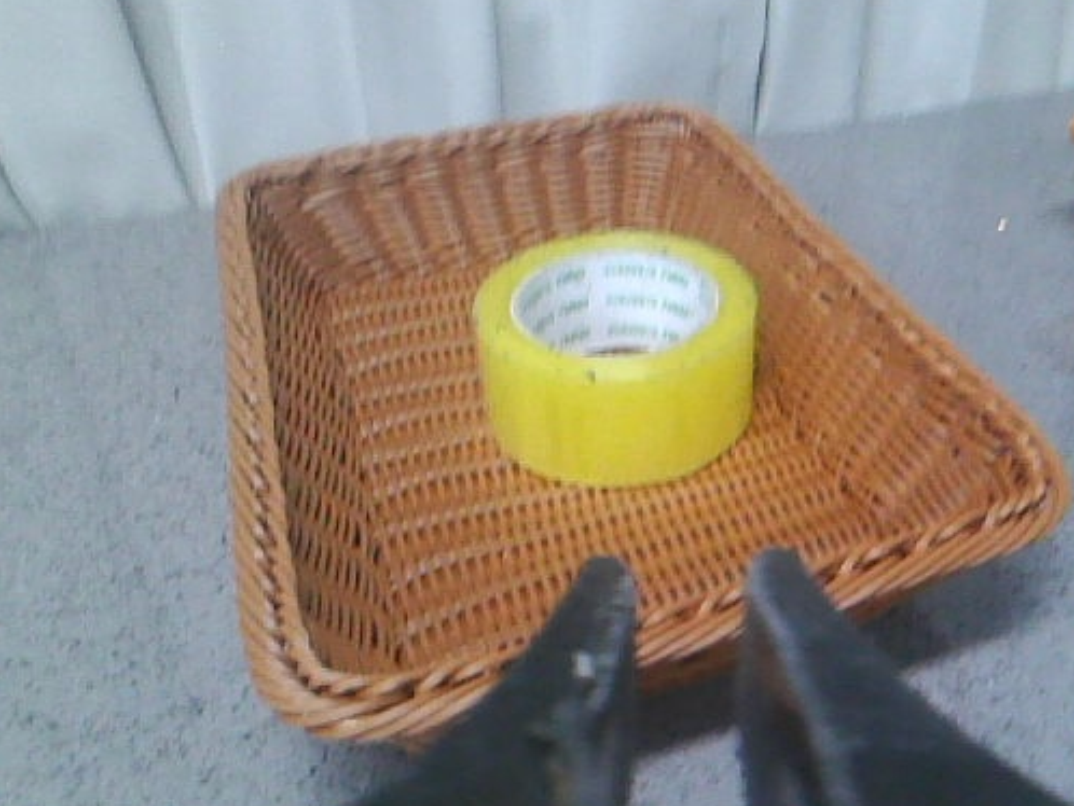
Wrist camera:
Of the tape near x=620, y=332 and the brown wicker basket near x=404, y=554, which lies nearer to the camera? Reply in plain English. Pretty sure it's the brown wicker basket.
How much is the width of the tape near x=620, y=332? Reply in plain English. Somewhere near 101 millimeters.
